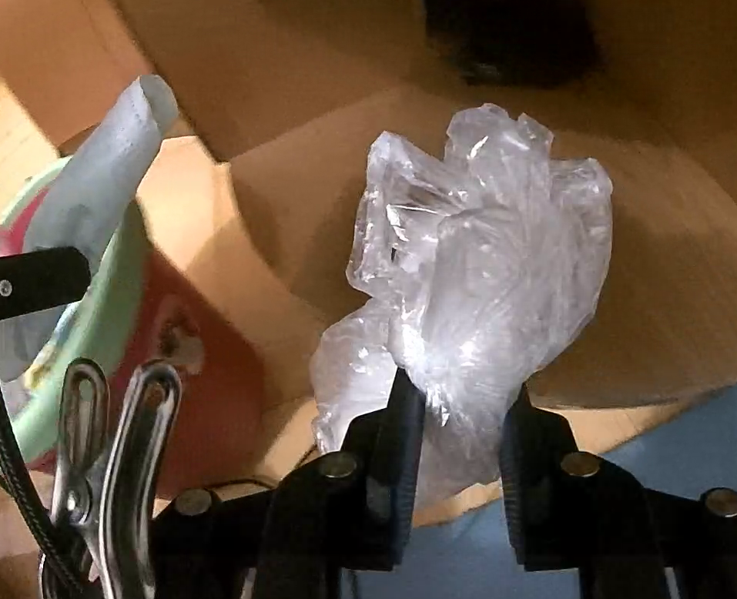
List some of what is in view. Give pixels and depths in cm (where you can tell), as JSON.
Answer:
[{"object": "crumpled clear plastic bag", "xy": [478, 260]}, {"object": "wooden shelf floor", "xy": [678, 291], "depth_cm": 26.9}, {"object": "mask", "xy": [108, 168], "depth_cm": 15.3}, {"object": "bin", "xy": [116, 291], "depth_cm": 25.3}]

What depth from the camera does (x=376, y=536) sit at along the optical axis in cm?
7.8

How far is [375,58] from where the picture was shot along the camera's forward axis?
42.3 cm

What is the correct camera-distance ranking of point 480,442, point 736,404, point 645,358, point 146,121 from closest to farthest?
point 480,442
point 146,121
point 645,358
point 736,404

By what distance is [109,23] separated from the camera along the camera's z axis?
0.49m

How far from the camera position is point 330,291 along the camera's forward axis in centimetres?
36.5

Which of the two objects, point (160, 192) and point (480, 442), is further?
point (160, 192)

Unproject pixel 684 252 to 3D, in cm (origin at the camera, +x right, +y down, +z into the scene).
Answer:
(22.0, -2.9, 28.0)

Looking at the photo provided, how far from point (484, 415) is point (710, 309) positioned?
245mm

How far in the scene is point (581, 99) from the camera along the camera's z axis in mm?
378

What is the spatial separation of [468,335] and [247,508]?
0.07m

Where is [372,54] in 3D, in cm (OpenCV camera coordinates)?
(-0.4, -23.5, 41.8)

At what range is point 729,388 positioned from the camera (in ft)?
1.07

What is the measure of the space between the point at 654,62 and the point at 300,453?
455 mm

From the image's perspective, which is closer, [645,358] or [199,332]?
[645,358]

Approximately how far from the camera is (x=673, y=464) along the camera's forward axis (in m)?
0.32

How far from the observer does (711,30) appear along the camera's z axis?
0.669ft

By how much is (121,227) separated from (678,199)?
15.62 inches
